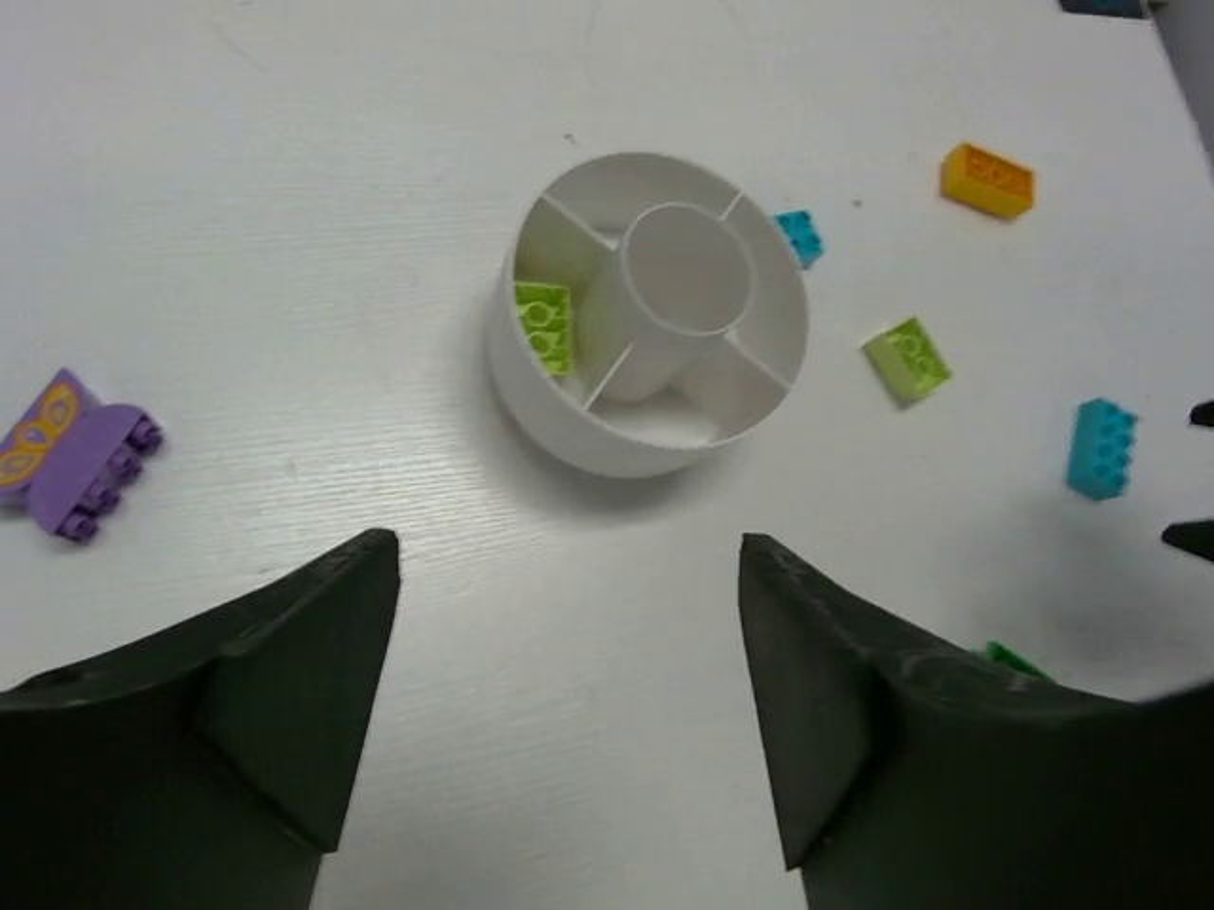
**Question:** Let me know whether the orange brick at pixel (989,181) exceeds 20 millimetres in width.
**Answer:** Yes

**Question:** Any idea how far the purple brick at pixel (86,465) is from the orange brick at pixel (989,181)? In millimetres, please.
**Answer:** I'd say 582 millimetres.

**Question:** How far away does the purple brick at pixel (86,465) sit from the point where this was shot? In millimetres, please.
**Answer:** Roughly 313 millimetres.

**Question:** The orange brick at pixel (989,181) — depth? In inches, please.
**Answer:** Around 20.9 inches.

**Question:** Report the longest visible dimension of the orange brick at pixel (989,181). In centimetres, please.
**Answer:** Somewhere around 7.4 centimetres.

